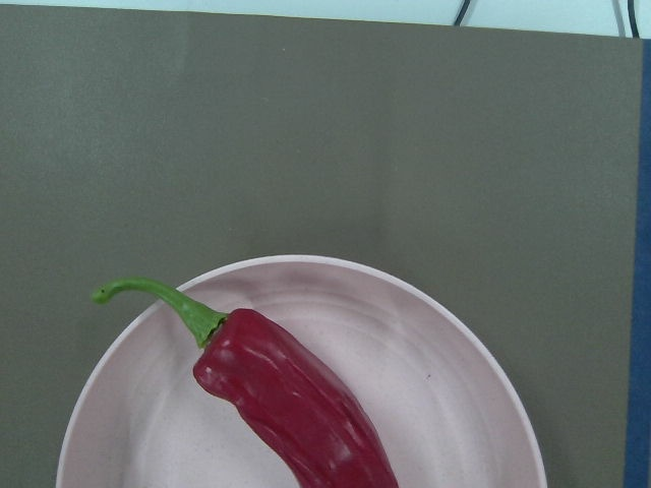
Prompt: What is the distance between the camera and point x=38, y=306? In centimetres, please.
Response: 24.2

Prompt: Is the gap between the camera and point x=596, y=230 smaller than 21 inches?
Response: Yep.

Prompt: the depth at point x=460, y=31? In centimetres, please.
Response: 23.6

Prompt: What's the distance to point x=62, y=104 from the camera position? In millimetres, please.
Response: 255

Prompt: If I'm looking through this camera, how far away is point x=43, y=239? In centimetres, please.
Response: 24.6

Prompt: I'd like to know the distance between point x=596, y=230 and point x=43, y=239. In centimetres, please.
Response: 27.4

